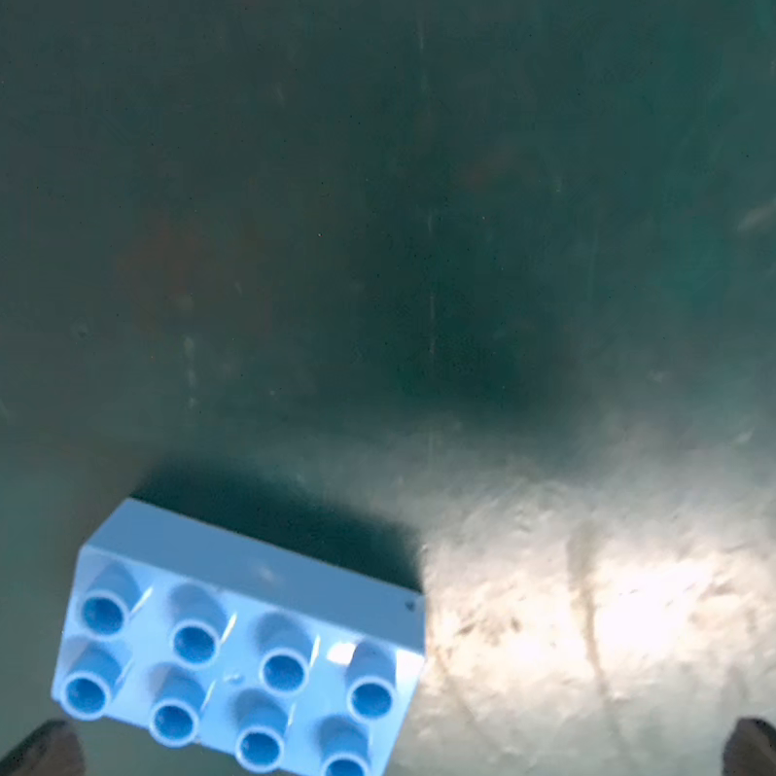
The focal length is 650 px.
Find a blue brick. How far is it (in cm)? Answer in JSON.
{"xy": [233, 647], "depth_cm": 11.3}
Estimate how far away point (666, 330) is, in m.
0.116
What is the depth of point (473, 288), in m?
0.116
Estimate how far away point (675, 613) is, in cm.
13.0
